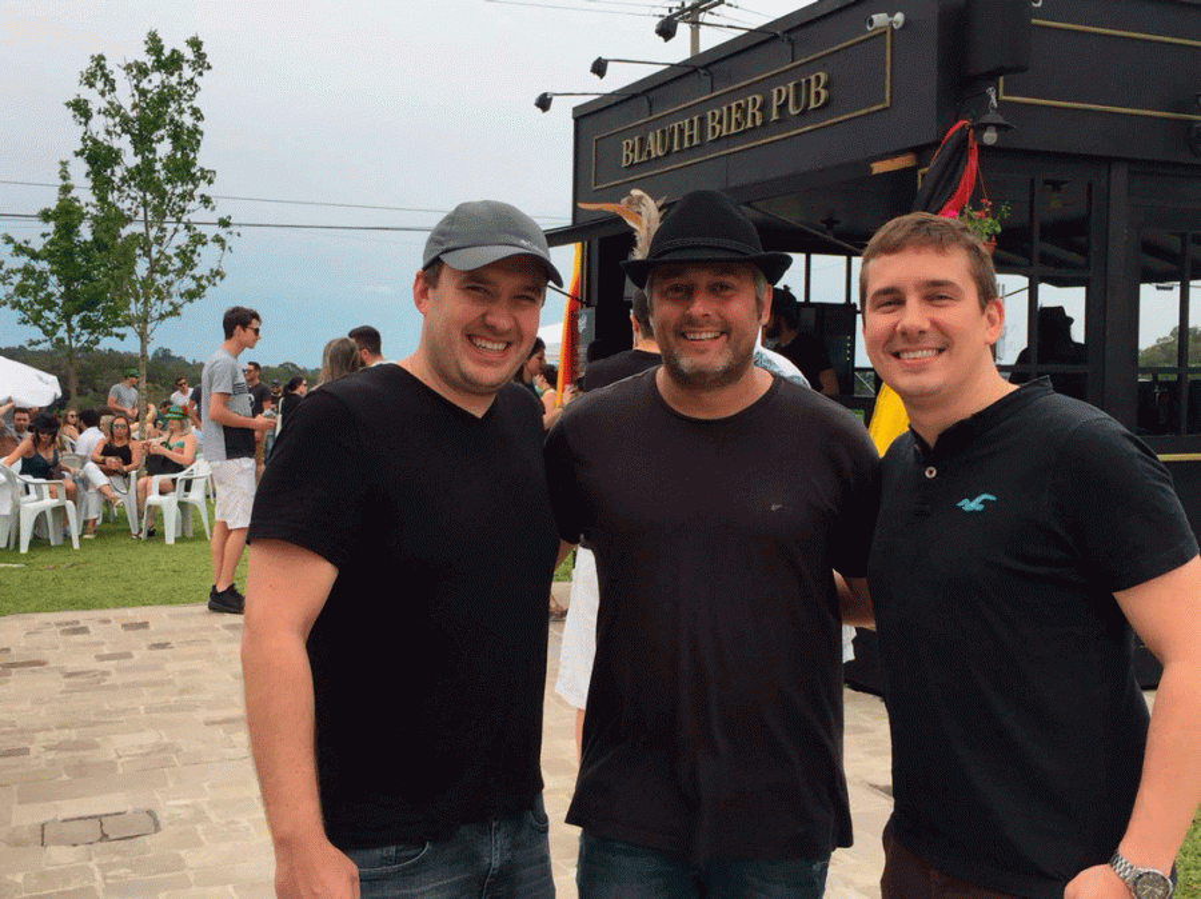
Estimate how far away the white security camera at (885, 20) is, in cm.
641.0
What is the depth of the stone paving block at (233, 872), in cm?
400.4
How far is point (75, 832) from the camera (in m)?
4.387
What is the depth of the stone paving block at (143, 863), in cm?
406.2
